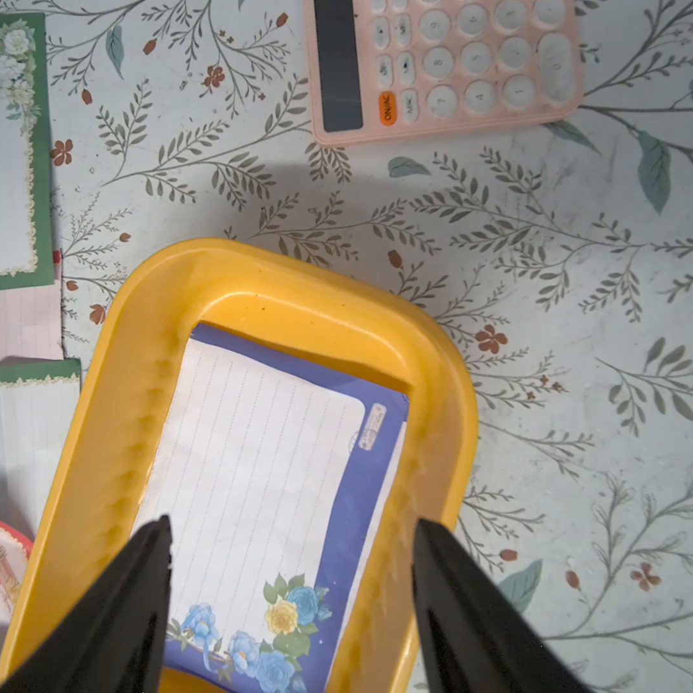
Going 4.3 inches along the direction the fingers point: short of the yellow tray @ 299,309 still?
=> yes
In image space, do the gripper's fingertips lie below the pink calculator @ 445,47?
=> yes
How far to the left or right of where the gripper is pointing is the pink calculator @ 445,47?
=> 3 inches to the right
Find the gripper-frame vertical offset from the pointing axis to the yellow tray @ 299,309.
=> 1 inch down
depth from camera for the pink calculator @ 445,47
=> 9 inches
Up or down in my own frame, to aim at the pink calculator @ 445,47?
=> up
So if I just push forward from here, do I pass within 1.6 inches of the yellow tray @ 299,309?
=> yes
